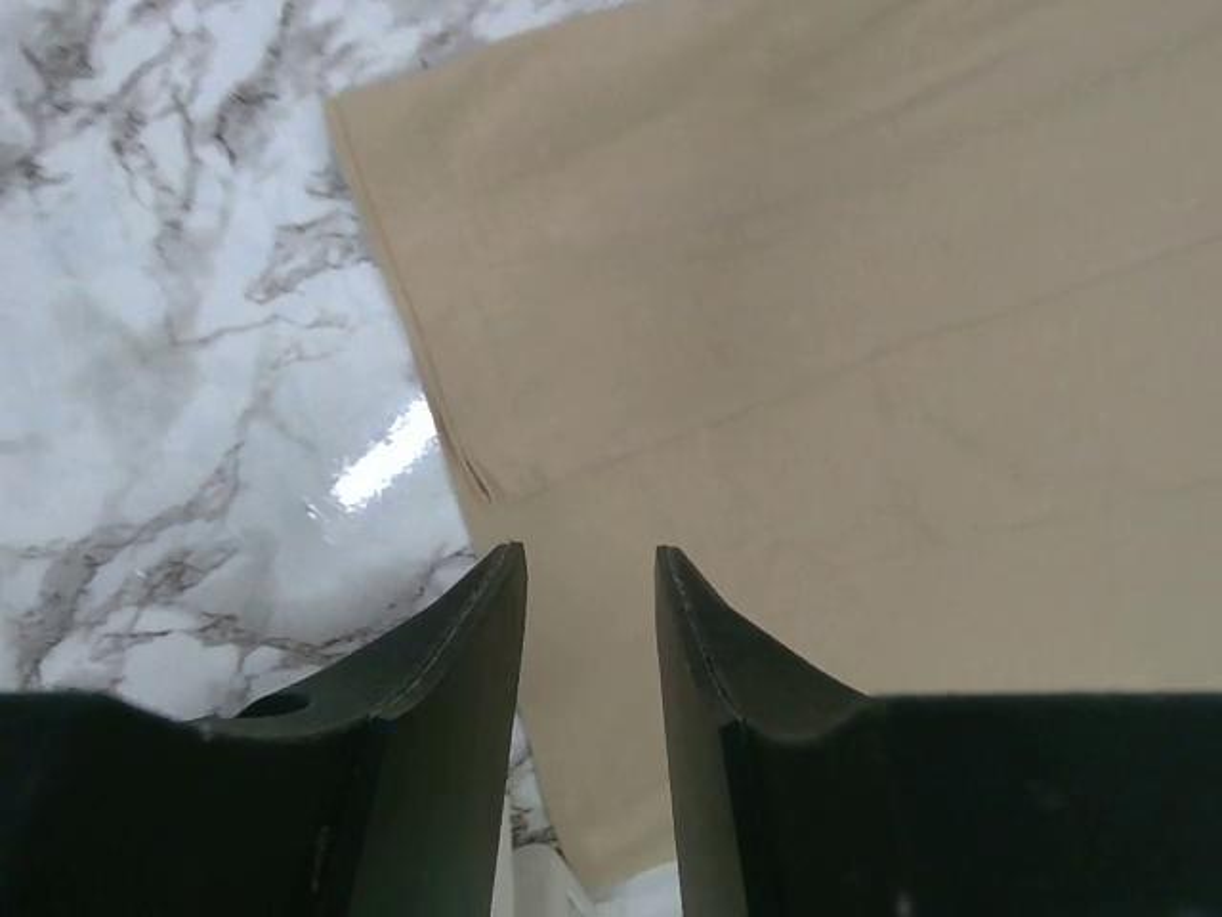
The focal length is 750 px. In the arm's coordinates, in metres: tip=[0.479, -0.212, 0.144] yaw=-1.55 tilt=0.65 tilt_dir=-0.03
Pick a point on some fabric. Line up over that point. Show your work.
Fabric: pixel (829, 295)
Going straight down, the gripper lands at: (584, 443)
Offset right in the image ≈ 0.085 m
Offset up in the image ≈ 0.051 m
Image right, in the arm's axes = (cos(yaw), sin(yaw)) = (cos(-1.55), sin(-1.55)) = (0.021, -1.000)
Image up, in the arm's axes = (-sin(yaw), cos(yaw)) = (1.000, 0.021)
Move = offset right × image right + offset up × image up = 0.085 × (0.021, -1.000) + 0.051 × (1.000, 0.021) = (0.053, -0.084) m
Goal = tip + move = (0.479, -0.212) + (0.053, -0.084) = (0.532, -0.296) m
Length of the move = √(0.053² + (-0.084)²) = 0.099 m
Lined up already (within 0.02 m)? 0.099 ≥ 0.02, so no
